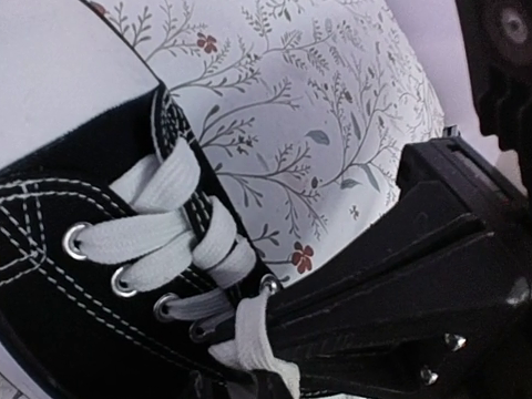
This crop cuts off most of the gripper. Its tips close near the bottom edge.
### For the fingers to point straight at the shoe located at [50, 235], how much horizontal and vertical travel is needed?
Adjust 0.043 m to the left and 0.045 m up.

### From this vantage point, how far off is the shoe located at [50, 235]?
Around 0.080 m.

